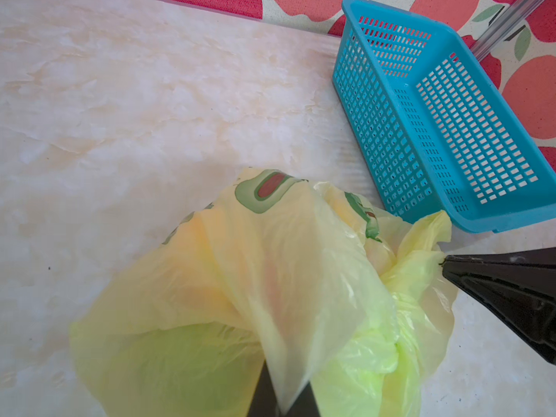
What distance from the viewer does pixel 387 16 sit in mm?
404

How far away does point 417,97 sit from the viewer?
0.51 meters

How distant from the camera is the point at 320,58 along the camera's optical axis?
467mm

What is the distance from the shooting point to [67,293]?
0.21 meters

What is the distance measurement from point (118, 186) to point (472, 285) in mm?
308

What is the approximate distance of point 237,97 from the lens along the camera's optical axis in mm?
361

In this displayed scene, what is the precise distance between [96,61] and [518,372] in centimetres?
63.3

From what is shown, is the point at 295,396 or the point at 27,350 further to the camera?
the point at 27,350

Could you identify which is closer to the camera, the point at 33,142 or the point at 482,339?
the point at 33,142

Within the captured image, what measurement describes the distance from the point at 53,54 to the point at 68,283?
0.25 meters

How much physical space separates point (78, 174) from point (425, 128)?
1.754 ft

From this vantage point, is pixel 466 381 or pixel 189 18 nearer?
pixel 466 381

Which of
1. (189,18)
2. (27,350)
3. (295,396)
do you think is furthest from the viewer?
(189,18)

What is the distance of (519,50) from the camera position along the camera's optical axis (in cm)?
61.9

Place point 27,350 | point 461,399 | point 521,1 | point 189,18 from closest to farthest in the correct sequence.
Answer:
point 27,350 → point 461,399 → point 189,18 → point 521,1

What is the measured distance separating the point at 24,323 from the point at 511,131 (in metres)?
0.61

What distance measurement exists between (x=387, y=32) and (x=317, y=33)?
13.5cm

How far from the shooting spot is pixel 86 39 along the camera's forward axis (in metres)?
0.32

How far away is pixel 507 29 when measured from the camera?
62.6cm

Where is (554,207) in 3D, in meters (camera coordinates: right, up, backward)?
(0.351, 0.001, -0.321)

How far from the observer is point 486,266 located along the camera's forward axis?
16.1 centimetres

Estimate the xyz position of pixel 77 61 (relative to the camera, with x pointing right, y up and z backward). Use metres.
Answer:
(-0.231, 0.159, -0.302)

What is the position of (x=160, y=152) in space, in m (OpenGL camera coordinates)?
(-0.129, 0.058, -0.290)
